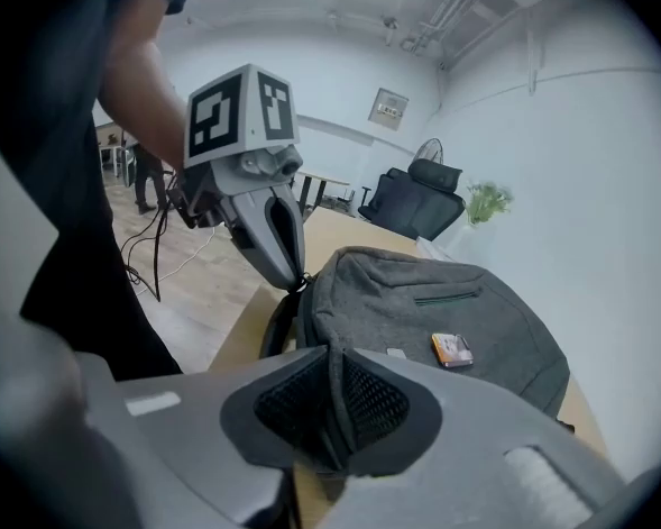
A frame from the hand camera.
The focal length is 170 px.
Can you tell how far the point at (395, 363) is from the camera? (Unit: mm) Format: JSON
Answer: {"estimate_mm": 82}
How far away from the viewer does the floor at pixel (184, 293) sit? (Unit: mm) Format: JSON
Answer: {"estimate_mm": 953}
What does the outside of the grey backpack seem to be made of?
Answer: Woven fabric
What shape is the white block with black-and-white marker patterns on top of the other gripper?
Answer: Roughly a cube
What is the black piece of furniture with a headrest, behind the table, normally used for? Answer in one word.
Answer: Sitting
